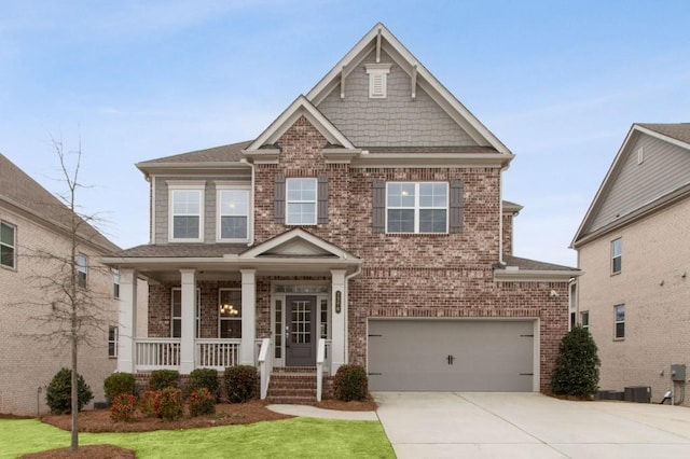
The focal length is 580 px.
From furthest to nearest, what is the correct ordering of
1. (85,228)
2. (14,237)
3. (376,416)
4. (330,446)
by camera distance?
(85,228) > (14,237) > (376,416) > (330,446)

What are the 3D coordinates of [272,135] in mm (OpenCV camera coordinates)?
(-2136, -2769, 17109)

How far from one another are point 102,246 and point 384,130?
569 inches

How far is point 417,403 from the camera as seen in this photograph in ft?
48.9

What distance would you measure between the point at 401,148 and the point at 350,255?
178 inches

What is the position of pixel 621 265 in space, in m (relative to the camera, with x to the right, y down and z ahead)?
(10.67, 1.39, 22.48)

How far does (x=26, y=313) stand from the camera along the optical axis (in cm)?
1986

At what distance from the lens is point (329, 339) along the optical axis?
16.8m

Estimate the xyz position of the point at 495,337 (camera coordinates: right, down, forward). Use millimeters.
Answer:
(4548, 3277, 17625)

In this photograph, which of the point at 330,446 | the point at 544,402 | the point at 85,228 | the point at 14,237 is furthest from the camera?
the point at 85,228

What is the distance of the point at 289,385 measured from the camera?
1522 cm

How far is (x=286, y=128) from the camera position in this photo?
17156mm

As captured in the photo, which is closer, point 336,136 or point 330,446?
point 330,446

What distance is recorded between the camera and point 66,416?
13.1 meters

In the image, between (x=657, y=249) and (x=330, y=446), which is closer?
(x=330, y=446)

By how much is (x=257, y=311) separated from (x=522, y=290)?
7865mm

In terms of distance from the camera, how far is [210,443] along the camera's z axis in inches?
389

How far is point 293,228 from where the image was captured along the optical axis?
16.0 metres

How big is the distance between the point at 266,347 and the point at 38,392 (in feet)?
33.3

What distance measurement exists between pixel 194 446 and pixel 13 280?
41.3ft

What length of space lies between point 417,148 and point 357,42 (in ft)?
12.8

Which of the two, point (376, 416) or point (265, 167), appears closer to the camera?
point (376, 416)

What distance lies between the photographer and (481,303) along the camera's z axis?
17.3 m
